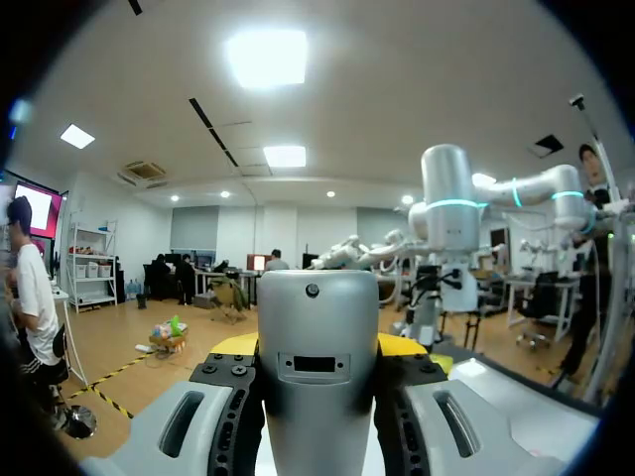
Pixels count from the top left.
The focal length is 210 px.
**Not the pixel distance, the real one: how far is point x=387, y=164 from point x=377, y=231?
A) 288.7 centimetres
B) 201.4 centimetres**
B

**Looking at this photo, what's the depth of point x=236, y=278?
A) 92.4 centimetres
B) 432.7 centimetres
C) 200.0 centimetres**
B

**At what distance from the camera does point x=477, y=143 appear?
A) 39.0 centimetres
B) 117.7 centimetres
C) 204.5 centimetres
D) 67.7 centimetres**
C

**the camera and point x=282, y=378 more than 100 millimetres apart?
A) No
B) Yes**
A

